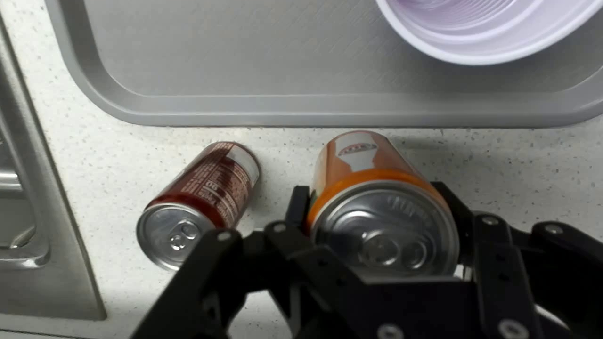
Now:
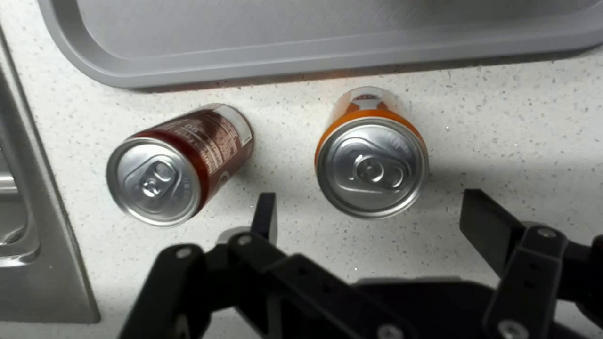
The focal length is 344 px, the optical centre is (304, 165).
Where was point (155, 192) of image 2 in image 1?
[181, 246]
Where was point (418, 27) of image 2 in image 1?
[417, 91]
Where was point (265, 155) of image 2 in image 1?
[270, 188]
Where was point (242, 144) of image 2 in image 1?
[252, 186]
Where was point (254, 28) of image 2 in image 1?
[267, 79]
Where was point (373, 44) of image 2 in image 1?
[377, 104]
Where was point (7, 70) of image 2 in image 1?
[20, 94]
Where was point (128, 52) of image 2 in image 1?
[144, 89]
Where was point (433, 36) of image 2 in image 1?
[431, 101]
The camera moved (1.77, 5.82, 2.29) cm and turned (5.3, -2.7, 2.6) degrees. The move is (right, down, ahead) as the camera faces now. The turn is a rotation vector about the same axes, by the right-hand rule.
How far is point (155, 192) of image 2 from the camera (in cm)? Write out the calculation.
In image 1: (181, 246)
Lens distortion: small
With the camera's turn undone = (181, 246) rotated by (-5.3, 2.7, -2.6) degrees = (200, 284)
Disparity in y = 284 - 192 = 92 px
Pixels from centre = 284 - 165 = 119 px
Depth = (focal length · move down - pixels from centre · move ahead) / disparity = (344 · 5.82 - 119 · 2.29) / 92 = (2002.08 - 272.51) / 92 = 1729.57 / 92 = 18.8 cm
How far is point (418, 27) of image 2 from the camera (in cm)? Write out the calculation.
In image 1: (417, 91)
Lens distortion: small
With the camera's turn undone = (417, 91) rotated by (-5.3, 2.7, -2.6) degrees = (430, 117)
Disparity in y = 117 - 27 = 90 px
Pixels from centre = 117 - 165 = -48 px
Depth = (focal length · move down - pixels from centre · move ahead) / disparity = (344 · 5.82 - (-48) · 2.29) / 90 = (2002.08 - (-109.92)) / 90 = 2112 / 90 = 23.5 cm
